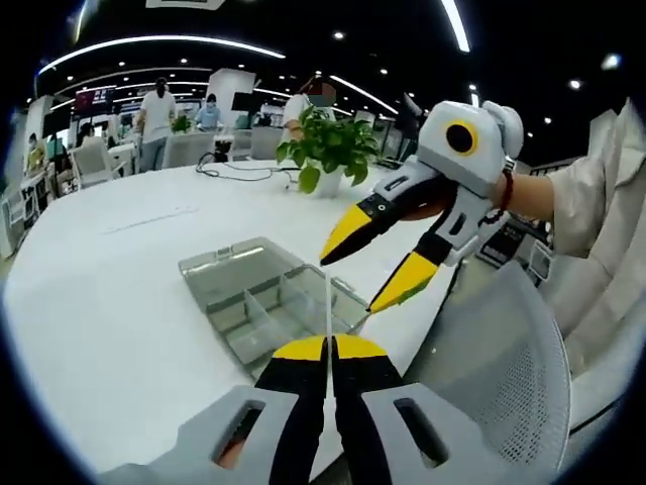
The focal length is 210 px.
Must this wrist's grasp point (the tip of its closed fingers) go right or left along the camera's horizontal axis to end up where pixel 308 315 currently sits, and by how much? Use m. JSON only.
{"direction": "left", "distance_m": 0.028}

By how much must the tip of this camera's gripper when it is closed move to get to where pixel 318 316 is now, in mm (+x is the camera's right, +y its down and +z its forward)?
(-15, 30, 122)

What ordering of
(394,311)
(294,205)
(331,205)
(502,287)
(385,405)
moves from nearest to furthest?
(385,405) < (502,287) < (394,311) < (294,205) < (331,205)

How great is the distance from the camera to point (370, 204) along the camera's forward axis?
0.155m

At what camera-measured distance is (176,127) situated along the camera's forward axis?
82.52 inches

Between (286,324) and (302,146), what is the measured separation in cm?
57.1

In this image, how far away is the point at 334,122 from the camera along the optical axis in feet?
2.093

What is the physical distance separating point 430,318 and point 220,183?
0.756 meters

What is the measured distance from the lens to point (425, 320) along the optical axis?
0.297m

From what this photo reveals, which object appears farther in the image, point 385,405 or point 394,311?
point 394,311

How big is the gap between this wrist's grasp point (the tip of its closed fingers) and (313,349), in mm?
27

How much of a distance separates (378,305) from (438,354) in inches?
7.72

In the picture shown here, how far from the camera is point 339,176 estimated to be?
73.6cm

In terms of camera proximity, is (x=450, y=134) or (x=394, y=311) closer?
(x=450, y=134)

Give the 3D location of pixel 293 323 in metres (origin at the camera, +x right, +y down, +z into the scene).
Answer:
(-0.044, 0.104, 0.253)

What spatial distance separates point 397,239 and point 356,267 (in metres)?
0.204

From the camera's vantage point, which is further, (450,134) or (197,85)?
(197,85)

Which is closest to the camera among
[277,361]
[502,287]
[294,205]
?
[277,361]

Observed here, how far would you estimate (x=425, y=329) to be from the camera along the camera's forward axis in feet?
0.917

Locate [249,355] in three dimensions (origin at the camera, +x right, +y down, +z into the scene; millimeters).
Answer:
(-86, 125, 199)

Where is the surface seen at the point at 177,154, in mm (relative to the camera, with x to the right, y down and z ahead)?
(-1183, -682, 1255)

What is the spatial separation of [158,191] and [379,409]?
78.2cm

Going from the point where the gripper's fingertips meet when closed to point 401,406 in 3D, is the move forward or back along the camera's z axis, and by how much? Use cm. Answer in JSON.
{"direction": "back", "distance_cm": 6.6}

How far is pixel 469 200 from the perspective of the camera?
139mm

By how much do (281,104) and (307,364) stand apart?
20.264 ft

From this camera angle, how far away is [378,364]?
0.073m

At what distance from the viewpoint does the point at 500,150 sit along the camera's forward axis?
0.107m
